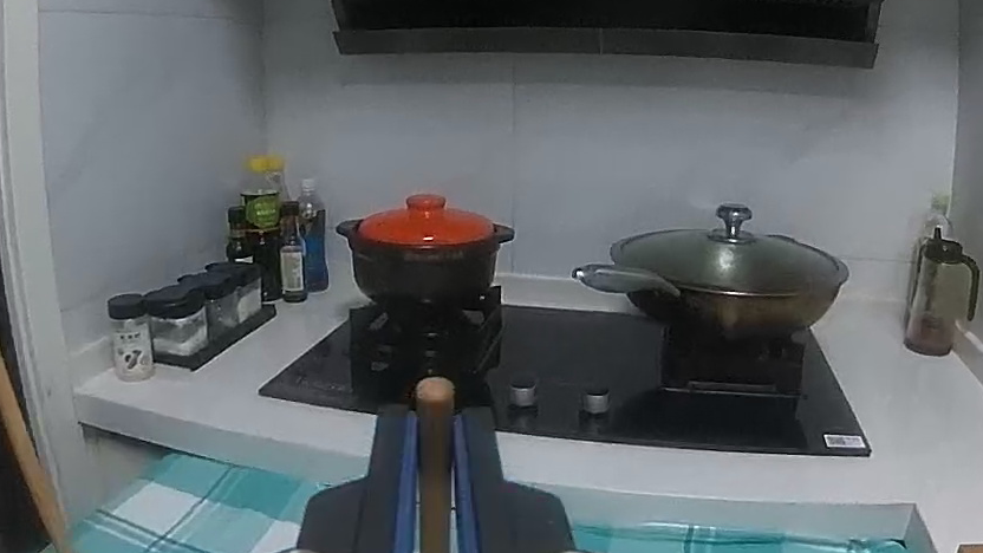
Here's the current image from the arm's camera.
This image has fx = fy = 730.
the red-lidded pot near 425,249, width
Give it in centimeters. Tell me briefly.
Width-wise, the red-lidded pot near 425,249 comes in at 20.3 centimeters.

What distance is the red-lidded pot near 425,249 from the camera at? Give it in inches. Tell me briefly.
In this image, the depth of the red-lidded pot near 425,249 is roughly 37.2 inches.

